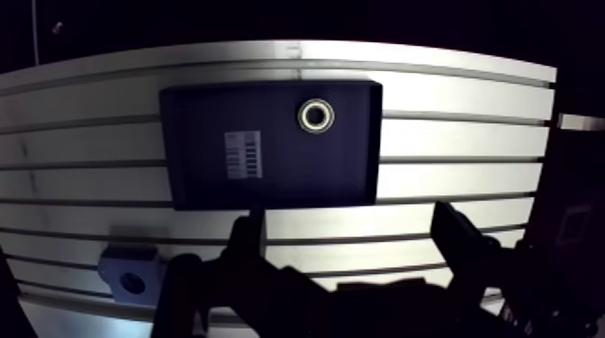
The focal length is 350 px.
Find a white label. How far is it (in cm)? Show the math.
Location: (240, 155)
Edges: (225, 155), (260, 154)
Size in pixels = √((260 − 225)² + (155 − 154)²) = 35 px
Actual size ≈ 3.6 cm
Depth = focal length × actual size ÷ size in pixels = 350 × 3.6 ÷ 35 = 36.0 cm
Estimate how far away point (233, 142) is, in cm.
34.6
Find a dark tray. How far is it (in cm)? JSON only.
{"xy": [269, 184], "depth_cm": 36.3}
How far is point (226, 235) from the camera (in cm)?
39.4
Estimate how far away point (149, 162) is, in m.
0.362
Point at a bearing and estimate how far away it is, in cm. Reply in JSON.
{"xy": [316, 113], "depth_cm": 33.5}
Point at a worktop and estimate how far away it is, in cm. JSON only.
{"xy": [467, 98], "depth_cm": 34.1}
